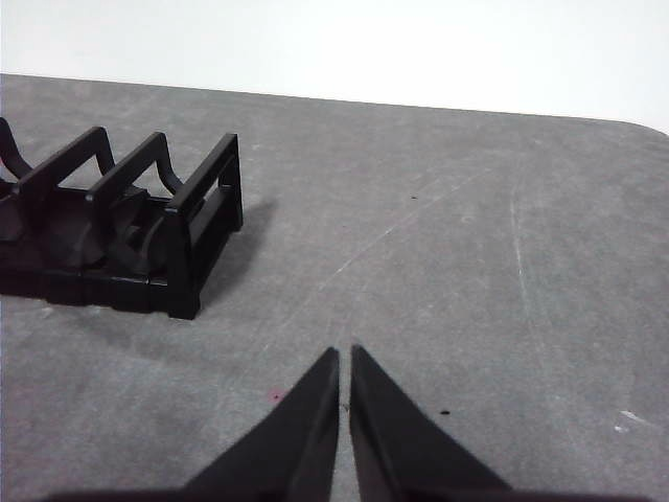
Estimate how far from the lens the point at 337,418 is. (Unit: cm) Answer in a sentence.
The estimated depth of the point at 337,418 from the camera is 11.1 cm.
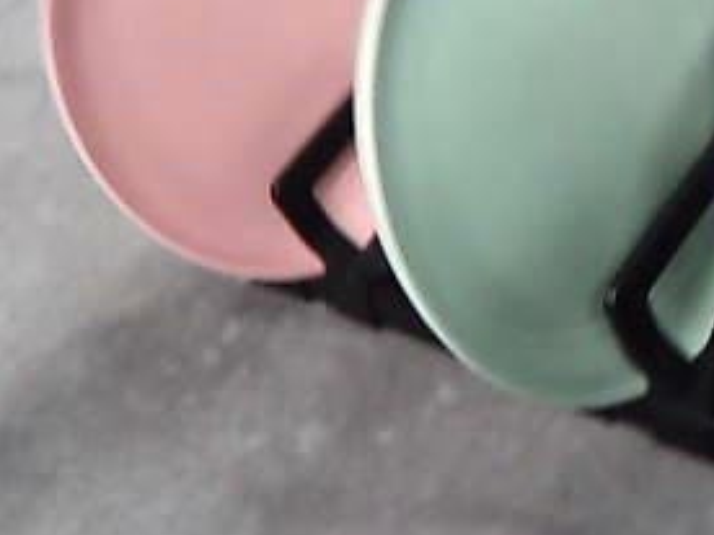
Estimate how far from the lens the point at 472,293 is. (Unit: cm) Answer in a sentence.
The estimated depth of the point at 472,293 from the camera is 37.0 cm.
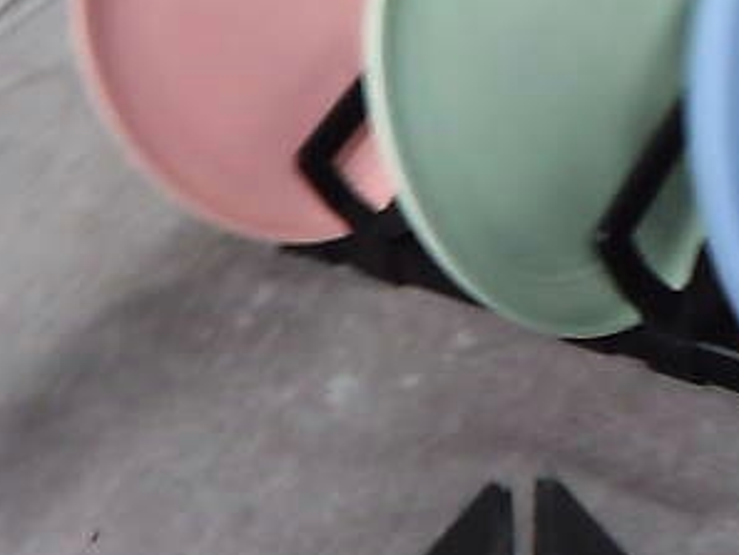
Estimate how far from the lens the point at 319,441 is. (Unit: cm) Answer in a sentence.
The estimated depth of the point at 319,441 from the camera is 50.7 cm.
